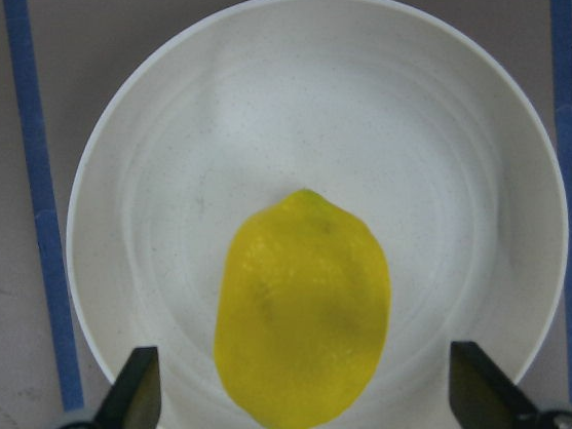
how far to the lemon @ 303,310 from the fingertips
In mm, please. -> 20
